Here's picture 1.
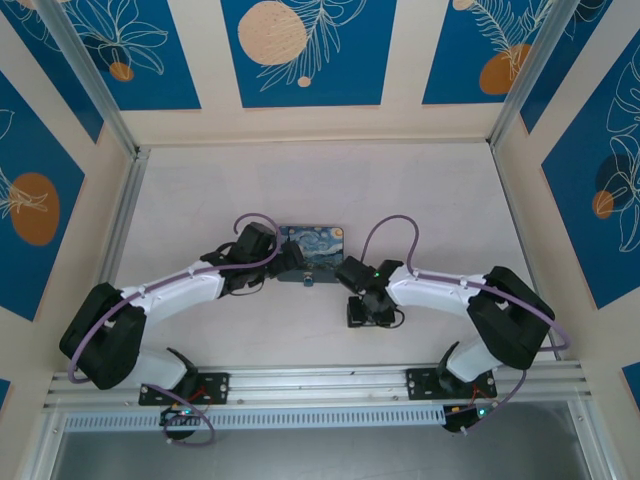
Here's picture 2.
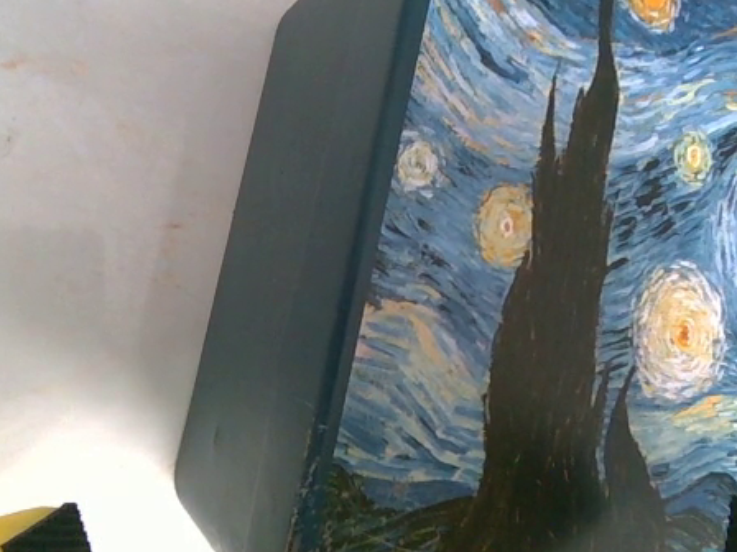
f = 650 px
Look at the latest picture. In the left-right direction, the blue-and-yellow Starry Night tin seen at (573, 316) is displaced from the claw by 2.5 centimeters right.
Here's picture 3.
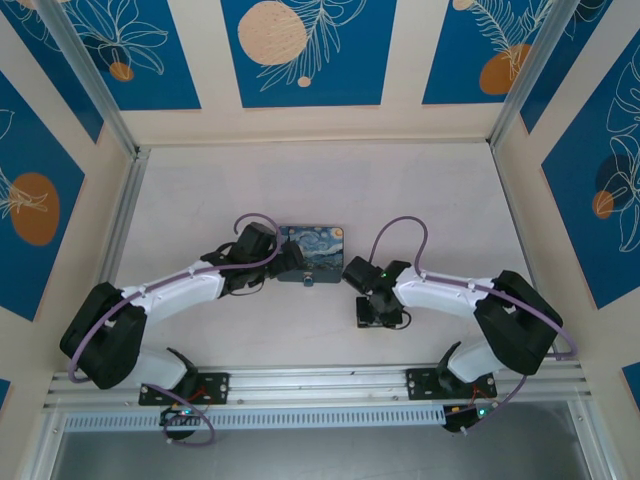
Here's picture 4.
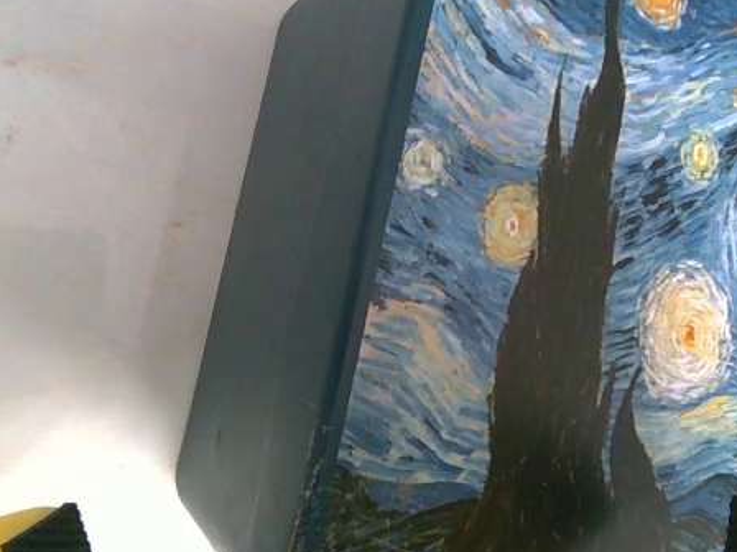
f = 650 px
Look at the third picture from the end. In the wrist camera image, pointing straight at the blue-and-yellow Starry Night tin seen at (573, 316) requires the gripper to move up.
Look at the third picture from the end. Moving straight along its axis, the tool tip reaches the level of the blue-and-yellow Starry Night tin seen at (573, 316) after 1.5 centimeters.
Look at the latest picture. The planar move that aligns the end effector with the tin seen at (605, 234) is 3.0 centimeters right and 3.9 centimeters up.
